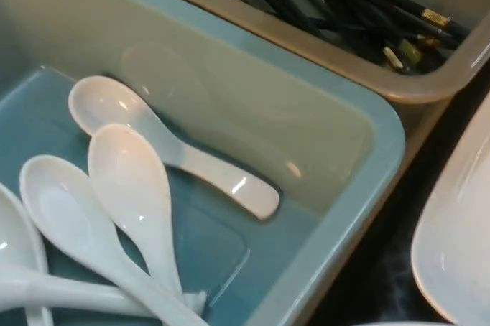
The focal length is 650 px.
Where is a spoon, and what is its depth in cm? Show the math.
Position in the image: (105, 103)
Endpoints: (70, 91), (279, 196)
Apparent span = sqrt((279 - 70)^2 + (196 - 91)^2) = 234 px
True span: about 13.9 cm
Distance from the camera = focal length * true span / apparent span = 650 * 13.9 / 234 = 38.6 cm
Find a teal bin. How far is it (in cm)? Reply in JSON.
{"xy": [13, 17], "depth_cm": 40.4}
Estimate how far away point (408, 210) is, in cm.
35.4
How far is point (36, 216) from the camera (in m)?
0.342
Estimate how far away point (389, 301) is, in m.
0.328
